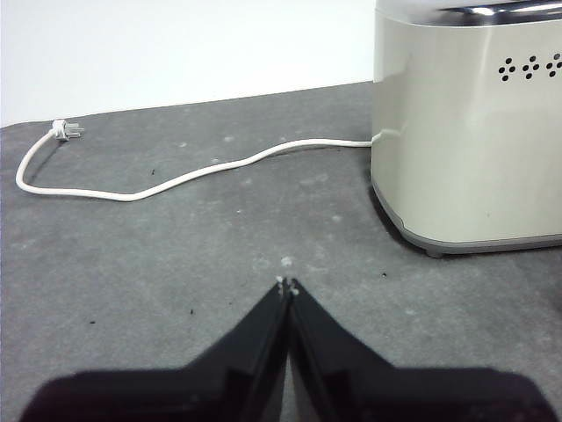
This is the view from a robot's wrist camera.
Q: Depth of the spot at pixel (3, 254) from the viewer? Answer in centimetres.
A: 38cm.
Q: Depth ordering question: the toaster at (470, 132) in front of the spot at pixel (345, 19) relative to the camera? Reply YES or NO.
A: YES.
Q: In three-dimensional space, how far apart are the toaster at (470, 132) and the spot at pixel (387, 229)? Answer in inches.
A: 5in.
